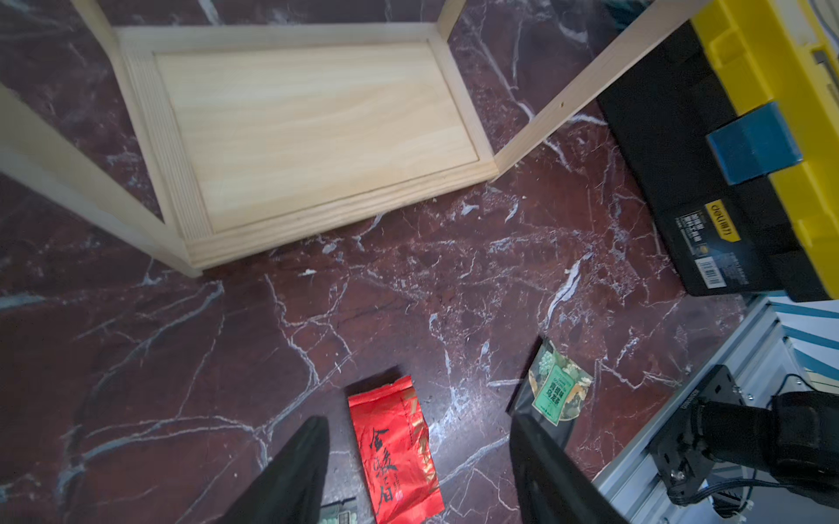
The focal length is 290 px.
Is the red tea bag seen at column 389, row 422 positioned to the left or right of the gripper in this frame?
Left

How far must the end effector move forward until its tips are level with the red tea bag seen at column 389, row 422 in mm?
Approximately 94 mm

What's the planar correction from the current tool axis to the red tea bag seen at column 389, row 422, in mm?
24 mm left; 128 mm down

